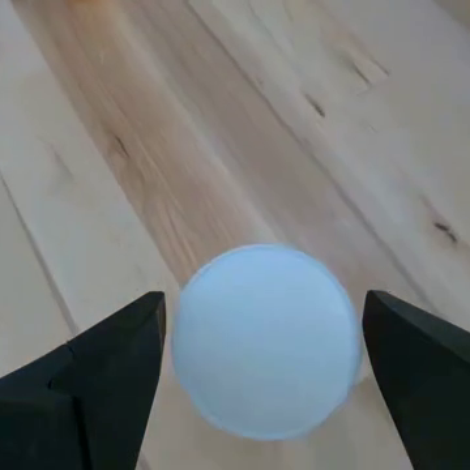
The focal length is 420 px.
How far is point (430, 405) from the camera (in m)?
0.077
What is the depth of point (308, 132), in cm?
18.7
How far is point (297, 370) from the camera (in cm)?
9.4
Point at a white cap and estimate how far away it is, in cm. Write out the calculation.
Pixel: (266, 334)
Opposite edges: (266, 246), (266, 439)
Size in pixels = 439 - 246 = 193 px
Real size ≈ 4.4 cm
Depth = focal length × real size / size in pixels = 420 × 4.4 / 193 = 9.6 cm
